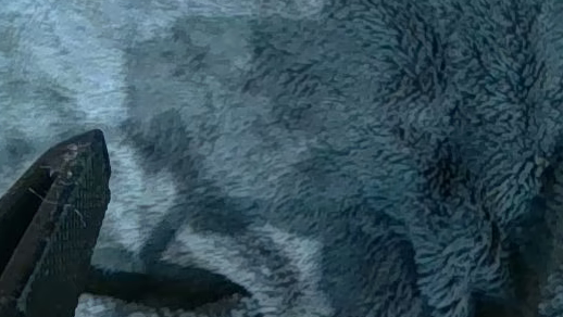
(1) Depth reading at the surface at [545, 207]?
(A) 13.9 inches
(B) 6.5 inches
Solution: B
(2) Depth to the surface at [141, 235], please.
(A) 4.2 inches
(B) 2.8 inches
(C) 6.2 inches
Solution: C
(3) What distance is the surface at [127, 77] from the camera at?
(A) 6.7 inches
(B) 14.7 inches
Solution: A
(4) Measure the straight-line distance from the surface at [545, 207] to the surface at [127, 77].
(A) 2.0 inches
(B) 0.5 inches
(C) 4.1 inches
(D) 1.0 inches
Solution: C
